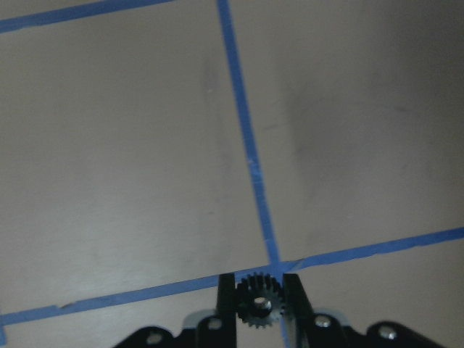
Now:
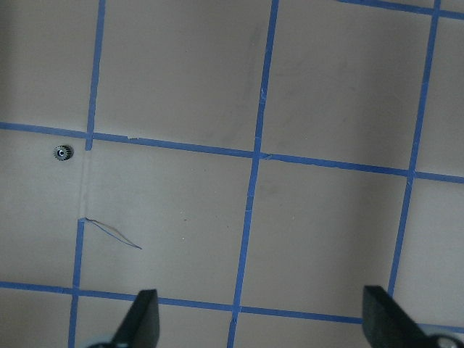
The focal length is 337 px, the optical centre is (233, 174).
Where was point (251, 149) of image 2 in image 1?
[266, 262]
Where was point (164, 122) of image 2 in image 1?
[108, 264]
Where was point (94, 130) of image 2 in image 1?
[2, 313]
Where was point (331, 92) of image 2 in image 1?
[368, 126]
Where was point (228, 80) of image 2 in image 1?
[189, 163]
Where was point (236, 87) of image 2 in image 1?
[206, 170]
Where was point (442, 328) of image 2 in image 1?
out of view
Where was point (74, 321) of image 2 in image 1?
out of view
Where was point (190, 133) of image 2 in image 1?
[155, 268]
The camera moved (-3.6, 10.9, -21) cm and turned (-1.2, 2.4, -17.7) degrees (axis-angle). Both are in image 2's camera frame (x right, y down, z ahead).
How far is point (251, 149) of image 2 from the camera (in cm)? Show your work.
Same point in image 1: (266, 262)
Lens distortion: small
Corrected for the turn = (266, 262) rotated by (1.2, -2.4, 17.7) degrees = (225, 258)
Disparity in y = 258 - 149 = 109 px
Pixels from centre = 258 - 174 = 84 px
Depth = (focal length × move down - pixels from centre × move ahead) / disparity = (337 × 10.9 - 84 × (-21)) / 109 = (3673.3 - (-1764)) / 109 = 5437.3 / 109 = 49.9 cm
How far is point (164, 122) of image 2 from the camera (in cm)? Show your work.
Same point in image 1: (108, 264)
Lens distortion: small
Corrected for the turn = (108, 264) rotated by (1.2, -2.4, 17.7) degrees = (72, 213)
Disparity in x = 72 - 164 = -92 px
Pixels from centre = 72 - 233 = -161 px
Depth = (focal length × move right - pixels from centre × move ahead) / disparity = (337 × (-3.6) - (-161) × (-21)) / (-92) = (-1213.2 - 3381) / (-92) = -4594.2 / (-92) = 49.9 cm
